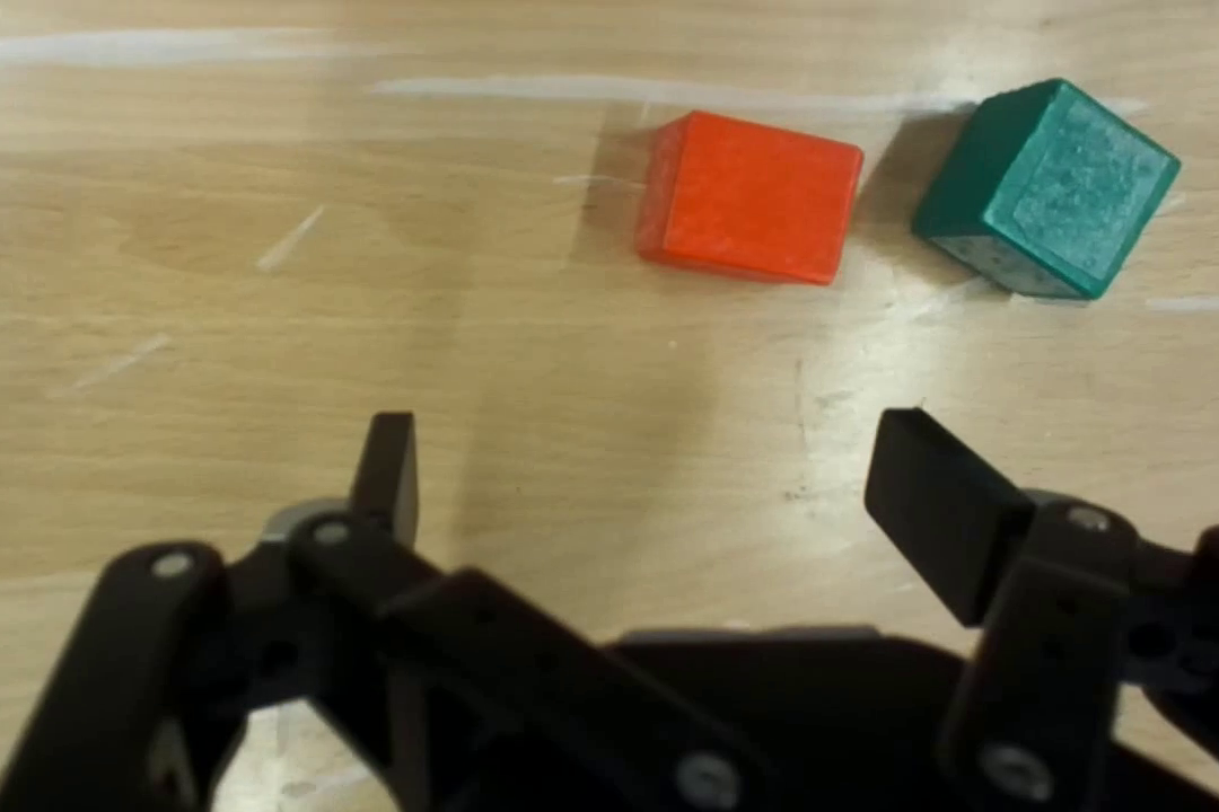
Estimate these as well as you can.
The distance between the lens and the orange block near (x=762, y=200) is 17 centimeters.
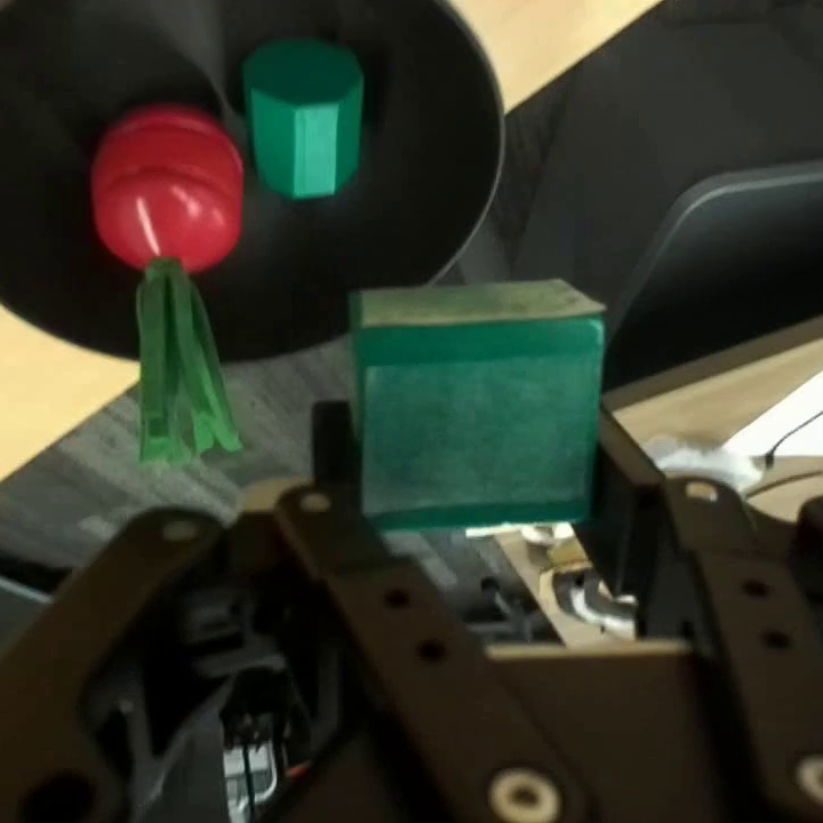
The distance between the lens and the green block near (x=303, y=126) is 28 centimeters.
